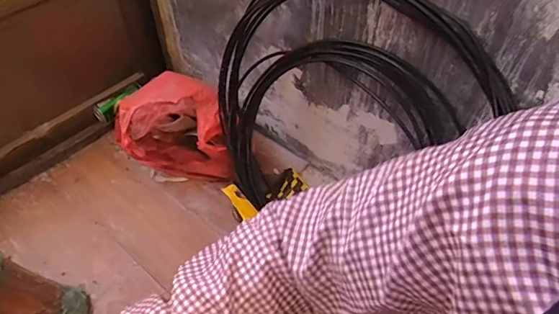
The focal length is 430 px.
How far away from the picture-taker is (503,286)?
7.86 inches

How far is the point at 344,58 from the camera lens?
0.958 metres

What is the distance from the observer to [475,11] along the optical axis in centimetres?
73.2

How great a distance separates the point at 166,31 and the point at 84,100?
356mm

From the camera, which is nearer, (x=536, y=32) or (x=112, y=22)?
(x=536, y=32)

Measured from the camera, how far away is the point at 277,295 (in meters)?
0.368

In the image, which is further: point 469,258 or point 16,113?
point 16,113

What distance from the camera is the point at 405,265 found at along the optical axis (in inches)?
10.01

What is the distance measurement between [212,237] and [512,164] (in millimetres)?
1078

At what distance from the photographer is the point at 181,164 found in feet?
4.266

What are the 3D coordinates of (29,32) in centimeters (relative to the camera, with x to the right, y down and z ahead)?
(-70.8, -35.3, 121.6)

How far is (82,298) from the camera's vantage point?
3.339ft

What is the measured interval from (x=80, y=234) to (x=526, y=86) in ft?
3.711

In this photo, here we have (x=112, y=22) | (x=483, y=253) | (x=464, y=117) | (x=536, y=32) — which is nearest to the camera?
(x=483, y=253)

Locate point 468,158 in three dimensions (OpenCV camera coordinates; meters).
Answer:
(0.102, 0.001, 0.231)

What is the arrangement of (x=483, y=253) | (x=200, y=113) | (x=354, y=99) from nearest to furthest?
(x=483, y=253), (x=354, y=99), (x=200, y=113)

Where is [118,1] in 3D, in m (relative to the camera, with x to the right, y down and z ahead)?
(-0.502, -0.486, 1.341)

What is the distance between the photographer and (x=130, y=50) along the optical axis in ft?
4.770

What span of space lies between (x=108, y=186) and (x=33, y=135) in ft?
0.941

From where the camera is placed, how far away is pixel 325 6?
925 mm

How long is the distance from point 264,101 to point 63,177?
67.8 cm

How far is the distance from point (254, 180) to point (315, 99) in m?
0.278

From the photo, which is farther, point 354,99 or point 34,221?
point 34,221
